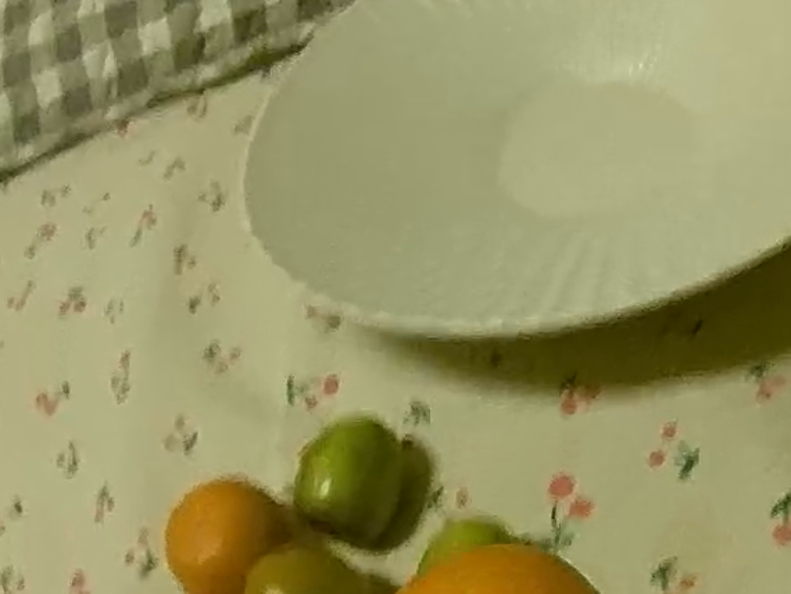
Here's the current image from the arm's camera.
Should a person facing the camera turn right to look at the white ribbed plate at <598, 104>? no
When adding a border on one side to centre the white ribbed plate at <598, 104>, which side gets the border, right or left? right
